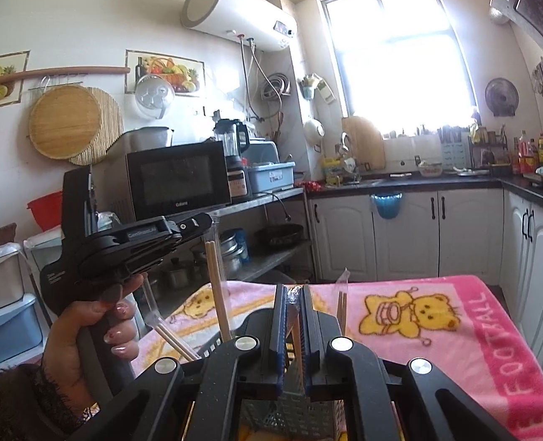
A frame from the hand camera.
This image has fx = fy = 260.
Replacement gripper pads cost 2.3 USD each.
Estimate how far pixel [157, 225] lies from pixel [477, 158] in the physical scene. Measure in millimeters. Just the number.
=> 1934
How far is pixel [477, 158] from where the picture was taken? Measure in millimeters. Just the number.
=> 1321
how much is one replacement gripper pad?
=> 2.3 USD
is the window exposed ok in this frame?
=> No, the window is blown out to nearly pure white.
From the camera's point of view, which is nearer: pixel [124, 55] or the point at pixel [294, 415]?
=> point at pixel [294, 415]
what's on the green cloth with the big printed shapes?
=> That cloth is pink rather than green, and it has yellow shapes printed on it.
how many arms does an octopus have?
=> Eight
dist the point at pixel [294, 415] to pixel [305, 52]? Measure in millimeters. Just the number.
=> 2499
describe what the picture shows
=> A cluttered kitchen with a hand holding a black device at the left, a dark container with utensils in front, and a microwave, shelves and cabinets behind.
